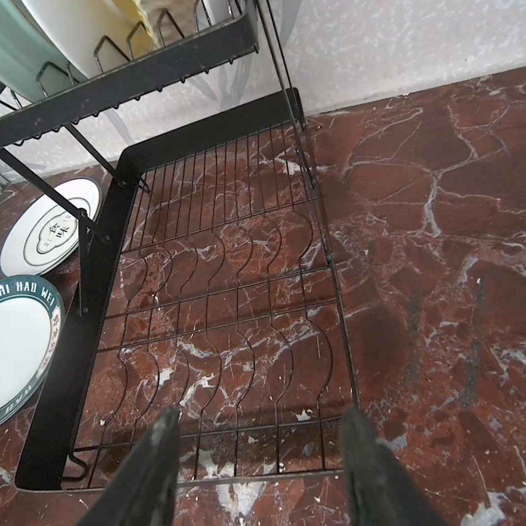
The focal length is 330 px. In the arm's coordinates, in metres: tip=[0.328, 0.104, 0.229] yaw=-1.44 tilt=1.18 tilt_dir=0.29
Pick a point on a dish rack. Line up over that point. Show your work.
Dish rack: at (206, 326)
Where the gripper would land: (361, 487)
Error right in the image ≈ -0.145 m
Error up in the image ≈ 0.140 m
Image right, in the arm's axes = (cos(yaw), sin(yaw)) = (cos(-1.44), sin(-1.44)) = (0.130, -0.991)
Image up, in the arm's axes = (-sin(yaw), cos(yaw)) = (0.991, 0.130)
Move = error right * image right + error up * image up = -0.145 * (0.130, -0.991) + 0.140 * (0.991, 0.130) = (0.120, 0.162) m
Goal = tip + move = (0.328, 0.104) + (0.120, 0.162) = (0.448, 0.266) m
Length of the move = sqrt(0.120^2 + 0.162^2) = 0.202 m
Already lined up (within 0.02 m)? 0.202 >= 0.02, so no
